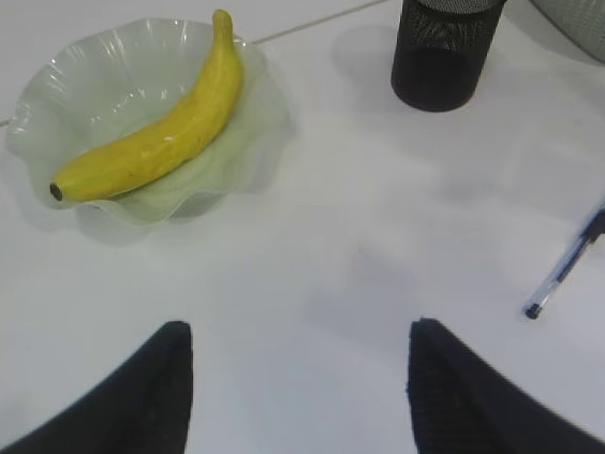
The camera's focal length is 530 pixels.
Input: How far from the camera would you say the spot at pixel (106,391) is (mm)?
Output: 87 millimetres
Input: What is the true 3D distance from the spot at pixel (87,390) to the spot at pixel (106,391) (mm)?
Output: 309 millimetres
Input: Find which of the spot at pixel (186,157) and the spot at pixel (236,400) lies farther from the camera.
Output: the spot at pixel (186,157)
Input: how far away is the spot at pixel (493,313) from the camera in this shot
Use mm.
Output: 386 millimetres
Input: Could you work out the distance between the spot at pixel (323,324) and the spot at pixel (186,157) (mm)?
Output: 184 millimetres
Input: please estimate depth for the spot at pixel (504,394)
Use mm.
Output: 87 millimetres
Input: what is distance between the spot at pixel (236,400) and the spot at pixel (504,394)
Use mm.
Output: 294 millimetres
